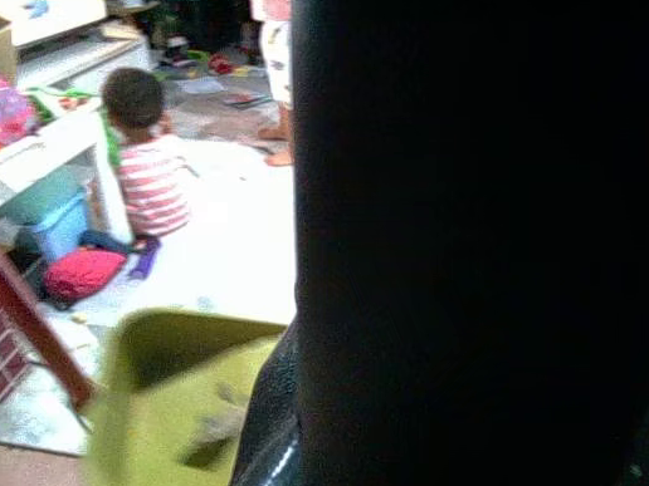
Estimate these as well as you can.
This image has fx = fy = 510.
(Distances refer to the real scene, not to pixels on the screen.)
Q1. So how far is pixel x=374, y=4 from pixel x=367, y=244? No need to be exact.
A1. 1 inch.

Q2. Looking at this photo, what's the depth of pixel x=331, y=75? No need to be exact.
A2. 2 inches.

Q3. Nearer to camera: pixel x=126, y=176, or pixel x=469, y=373?
A3. Pixel x=469, y=373.

Q4. How long would a straight line from pixel x=126, y=176 to pixel x=469, y=373 be? No need to be exact.
A4. 55 inches.

Q5. What depth would a depth sensor at the camera report for pixel x=374, y=4? No need to be exact.
A5. 2 inches.

